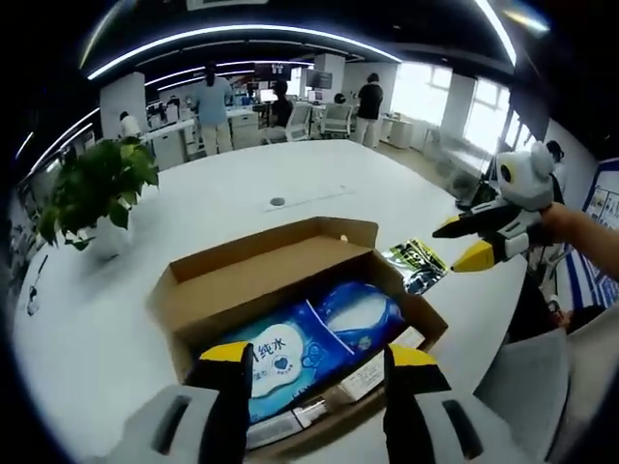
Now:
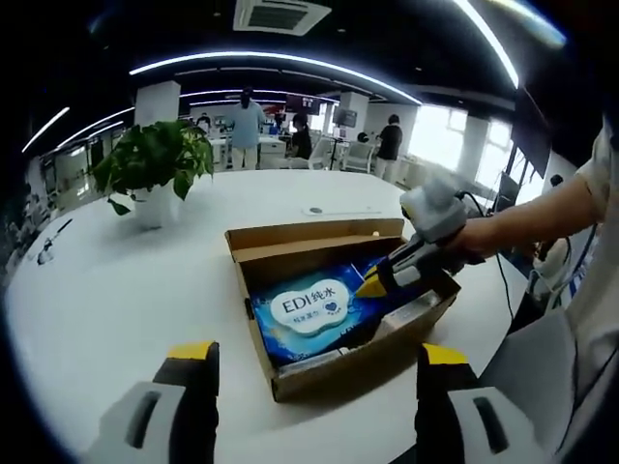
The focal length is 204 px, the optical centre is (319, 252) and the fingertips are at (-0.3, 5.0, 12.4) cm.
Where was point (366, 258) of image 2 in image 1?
[326, 289]
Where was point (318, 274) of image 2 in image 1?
[266, 319]
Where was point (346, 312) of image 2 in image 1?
[300, 368]
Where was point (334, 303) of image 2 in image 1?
[284, 358]
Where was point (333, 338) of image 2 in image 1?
[285, 402]
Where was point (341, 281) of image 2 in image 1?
[294, 325]
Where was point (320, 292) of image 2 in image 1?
[268, 345]
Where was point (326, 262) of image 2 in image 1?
[275, 303]
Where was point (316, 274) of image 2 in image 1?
[264, 319]
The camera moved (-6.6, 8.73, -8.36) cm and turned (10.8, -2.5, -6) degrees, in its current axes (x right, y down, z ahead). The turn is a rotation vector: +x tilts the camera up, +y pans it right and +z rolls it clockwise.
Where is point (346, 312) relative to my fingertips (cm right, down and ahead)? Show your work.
Same point in image 1: (300, 368)
Lens distortion: too large to triangulate
Depth by eye ~ 26.0 cm
Right of the camera ~ 3.6 cm
Down from the camera ~ 8.0 cm
From the fingertips = (right, down, depth) - fingertips = (3.6, 8.0, 26.0) - (-0.3, 5.0, 12.4) = (3.9, 3.0, 13.6) cm
Between the fingers? no
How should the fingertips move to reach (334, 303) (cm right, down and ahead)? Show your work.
Same point in image 1: (284, 358)
Lens distortion: too large to triangulate
Depth by eye ~ 27.0 cm
Right of the camera ~ 2.0 cm
Down from the camera ~ 6.9 cm
From the fingertips = (right, down, depth) - fingertips = (2.0, 6.9, 27.0) - (-0.3, 5.0, 12.4) = (2.3, 1.9, 14.6) cm
Between the fingers? no
